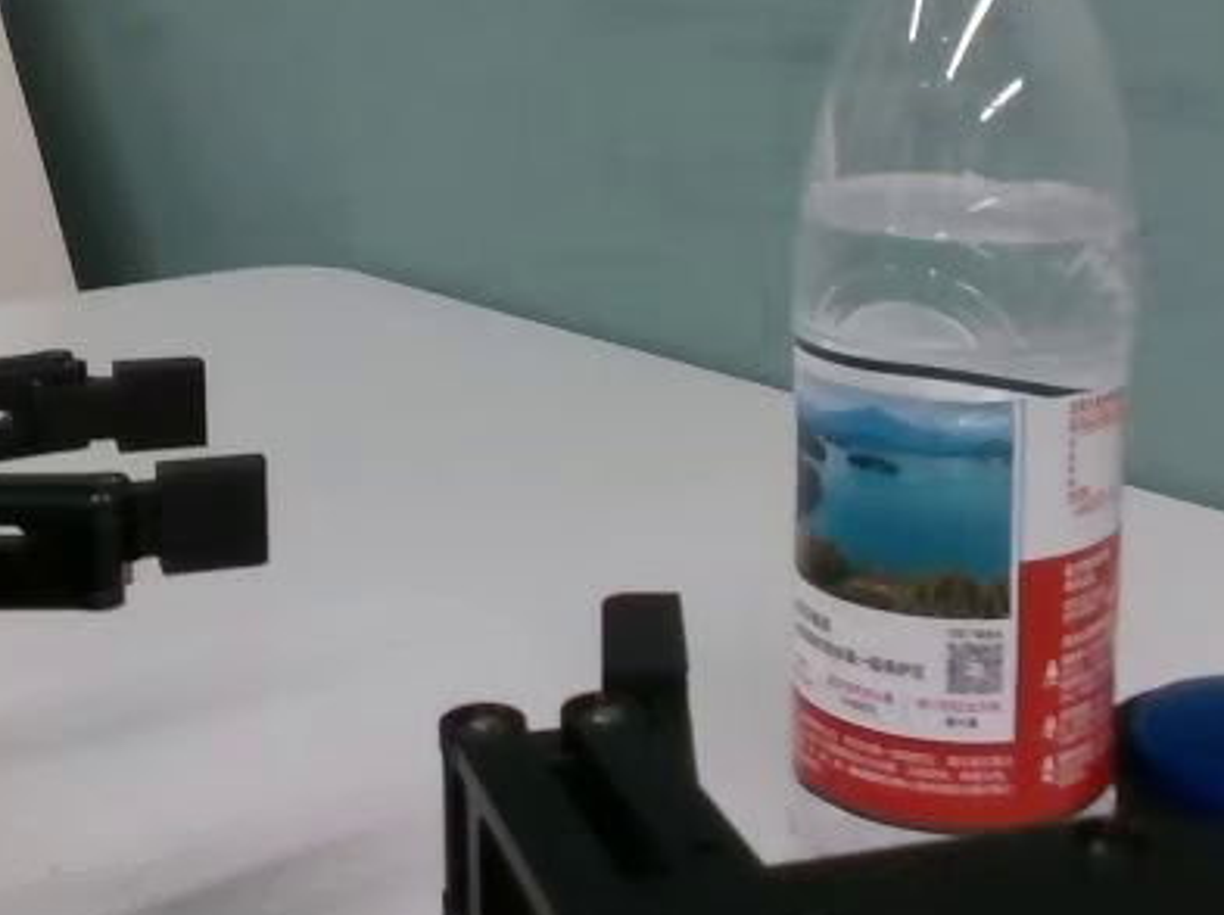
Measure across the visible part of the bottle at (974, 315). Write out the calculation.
Actual size ≈ 6.0 cm
Opposite edges: (795, 314), (1131, 317)
Apparent size = √((1131 - 795)² + (317 - 314)²) = 336 px
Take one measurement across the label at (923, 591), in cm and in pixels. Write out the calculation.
Actual size ≈ 6.0 cm
Opposite edges: (794, 587), (1118, 598)
Apparent size = √((1118 - 794)² + (598 - 587)²) = 324 px
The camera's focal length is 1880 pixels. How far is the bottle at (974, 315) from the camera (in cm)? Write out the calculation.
Depth = focal length · actual size / apparent size = 1880 · 6.0 / 336 = 33.6 cm
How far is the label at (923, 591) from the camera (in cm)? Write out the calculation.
Depth = focal length · actual size / apparent size = 1880 · 6.0 / 324 = 34.8 cm
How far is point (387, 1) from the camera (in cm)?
98.6
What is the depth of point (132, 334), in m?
0.906
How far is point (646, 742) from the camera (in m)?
0.148
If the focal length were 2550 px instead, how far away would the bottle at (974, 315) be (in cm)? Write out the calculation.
Depth = focal length · actual size / apparent size = 2550 · 6.0 / 336 = 45.5 cm
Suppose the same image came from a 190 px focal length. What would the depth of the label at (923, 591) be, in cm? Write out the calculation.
Depth = focal length · actual size / apparent size = 190 · 6.0 / 324 = 3.5 cm
